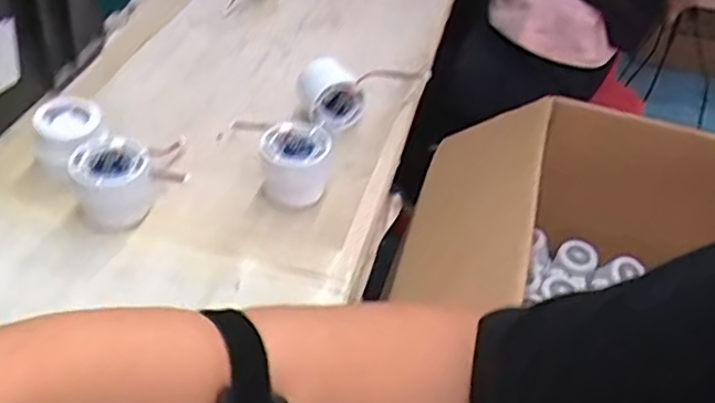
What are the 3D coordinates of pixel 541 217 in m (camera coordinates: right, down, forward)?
(0.308, 0.027, 1.155)

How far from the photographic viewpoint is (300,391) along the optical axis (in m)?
0.331

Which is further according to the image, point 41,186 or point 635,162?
point 635,162

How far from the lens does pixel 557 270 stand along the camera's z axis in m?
1.025

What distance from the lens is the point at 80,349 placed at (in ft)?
0.910

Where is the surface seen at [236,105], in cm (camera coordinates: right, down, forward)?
(-11.3, -8.9, 64.6)

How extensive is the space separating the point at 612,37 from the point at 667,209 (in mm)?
326

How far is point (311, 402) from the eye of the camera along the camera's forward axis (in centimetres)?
33.3

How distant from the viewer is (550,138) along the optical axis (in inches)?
39.10

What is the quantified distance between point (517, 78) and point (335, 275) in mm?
766

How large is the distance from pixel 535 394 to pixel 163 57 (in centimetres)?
49.8

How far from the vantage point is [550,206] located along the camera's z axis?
1134 millimetres

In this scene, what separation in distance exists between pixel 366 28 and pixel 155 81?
261 mm

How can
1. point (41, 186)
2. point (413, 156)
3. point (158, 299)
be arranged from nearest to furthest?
point (158, 299) → point (41, 186) → point (413, 156)

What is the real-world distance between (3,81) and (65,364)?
37.9 cm

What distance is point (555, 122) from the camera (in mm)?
976

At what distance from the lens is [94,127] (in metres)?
0.530

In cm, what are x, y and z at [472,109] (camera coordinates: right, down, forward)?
(21.3, -17.2, 128.3)

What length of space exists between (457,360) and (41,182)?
35.6cm

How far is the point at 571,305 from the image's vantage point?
365mm

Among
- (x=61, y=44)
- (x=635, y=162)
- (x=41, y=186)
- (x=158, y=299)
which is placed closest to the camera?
(x=158, y=299)

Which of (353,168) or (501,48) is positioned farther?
(501,48)

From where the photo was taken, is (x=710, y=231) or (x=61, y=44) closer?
(x=61, y=44)
